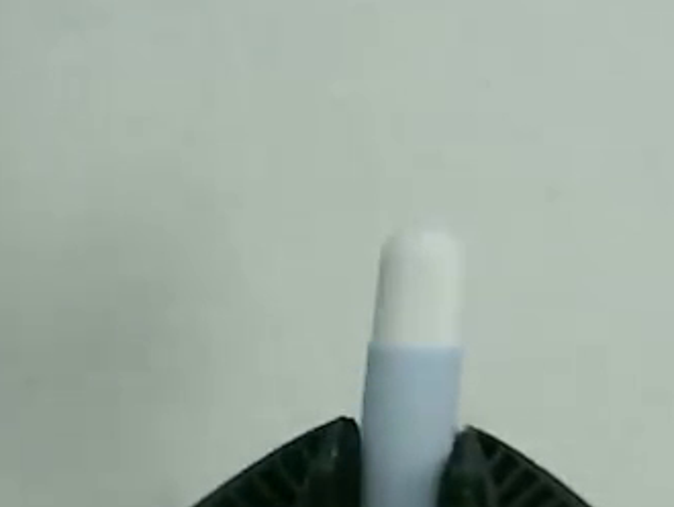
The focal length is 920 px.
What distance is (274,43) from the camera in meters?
0.241

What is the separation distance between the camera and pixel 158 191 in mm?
239

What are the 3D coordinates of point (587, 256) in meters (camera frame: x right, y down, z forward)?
(0.064, 0.001, 0.231)

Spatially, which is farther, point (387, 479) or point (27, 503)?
point (27, 503)

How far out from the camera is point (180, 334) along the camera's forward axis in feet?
0.772

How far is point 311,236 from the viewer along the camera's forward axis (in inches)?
9.29

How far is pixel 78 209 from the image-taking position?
240 millimetres

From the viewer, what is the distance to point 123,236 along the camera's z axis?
23.9 cm

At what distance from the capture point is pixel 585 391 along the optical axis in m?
0.227

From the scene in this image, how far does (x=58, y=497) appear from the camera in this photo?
0.765 ft

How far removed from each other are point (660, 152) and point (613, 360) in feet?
0.181

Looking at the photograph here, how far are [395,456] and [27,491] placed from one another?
0.137 metres

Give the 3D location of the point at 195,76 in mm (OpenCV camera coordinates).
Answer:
(-35, -45, 242)

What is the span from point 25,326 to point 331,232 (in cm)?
7.9

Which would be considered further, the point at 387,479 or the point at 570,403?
the point at 570,403

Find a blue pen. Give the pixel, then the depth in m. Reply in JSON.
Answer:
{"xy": [419, 330], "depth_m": 0.131}

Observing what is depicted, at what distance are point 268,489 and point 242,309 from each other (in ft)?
0.392

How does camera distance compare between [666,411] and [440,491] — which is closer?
[440,491]
